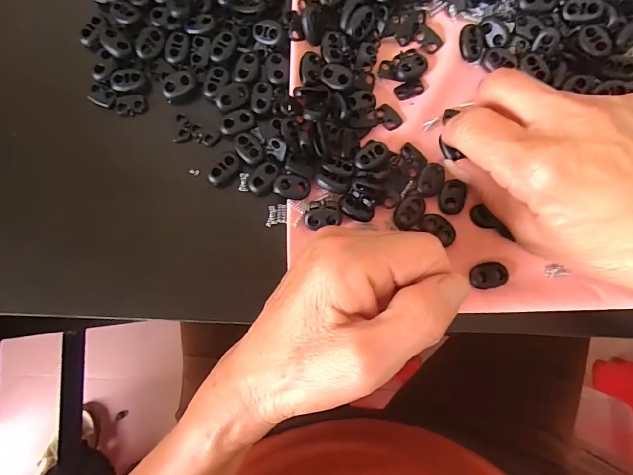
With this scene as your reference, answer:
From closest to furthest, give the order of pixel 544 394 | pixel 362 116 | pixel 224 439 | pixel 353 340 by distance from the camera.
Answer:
pixel 353 340, pixel 224 439, pixel 362 116, pixel 544 394

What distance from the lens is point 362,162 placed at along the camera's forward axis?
0.228m

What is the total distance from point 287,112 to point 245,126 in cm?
2.7

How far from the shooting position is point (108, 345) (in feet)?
2.942

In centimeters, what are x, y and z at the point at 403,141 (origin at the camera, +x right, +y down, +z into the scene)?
(5.4, -5.9, 23.9)

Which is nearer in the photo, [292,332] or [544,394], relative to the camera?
[292,332]

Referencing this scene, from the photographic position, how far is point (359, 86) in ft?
0.792

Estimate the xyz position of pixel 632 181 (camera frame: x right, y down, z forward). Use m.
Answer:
(0.123, -0.022, 0.151)

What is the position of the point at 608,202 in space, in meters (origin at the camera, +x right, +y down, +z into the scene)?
(0.114, -0.014, 0.151)

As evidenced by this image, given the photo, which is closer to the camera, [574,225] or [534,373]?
[574,225]

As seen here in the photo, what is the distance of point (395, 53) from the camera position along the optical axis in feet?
0.800

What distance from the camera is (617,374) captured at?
0.891 meters

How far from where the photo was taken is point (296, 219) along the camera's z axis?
8.87 inches

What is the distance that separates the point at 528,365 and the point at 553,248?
0.326 m

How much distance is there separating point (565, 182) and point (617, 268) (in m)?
0.045

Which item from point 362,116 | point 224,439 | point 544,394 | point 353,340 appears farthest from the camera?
point 544,394

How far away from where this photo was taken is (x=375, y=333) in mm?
145

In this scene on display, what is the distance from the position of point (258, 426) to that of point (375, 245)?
94mm

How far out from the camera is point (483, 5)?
24.2cm

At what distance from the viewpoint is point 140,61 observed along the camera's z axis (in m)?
0.240

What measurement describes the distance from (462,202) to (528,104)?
2.62 inches

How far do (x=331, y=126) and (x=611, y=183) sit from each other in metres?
0.141
